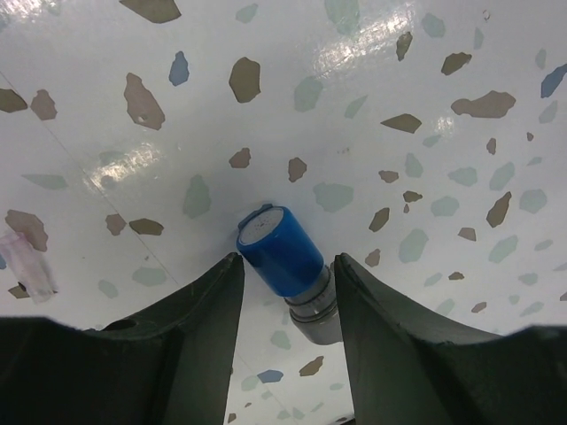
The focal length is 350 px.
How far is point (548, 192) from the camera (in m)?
0.185
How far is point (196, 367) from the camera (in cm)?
7.7
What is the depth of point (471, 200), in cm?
17.8
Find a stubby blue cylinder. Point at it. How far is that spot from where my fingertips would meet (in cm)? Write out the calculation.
Where the fingertips would meet: at (287, 259), depth ≈ 14.9 cm
Stubby blue cylinder: at (272, 241), depth ≈ 13.7 cm
Ahead = object depth − fingertip depth = 13.7 − 14.9 = -1.2 cm
Right of the fingertips ≈ -0.6 cm
Down from the fingertips ≈ -0.9 cm
Straight-line distance = √(ahead² + right² + down²) = √((-1.2)² + (-0.6)² + (-0.9)²) = 1.6 cm
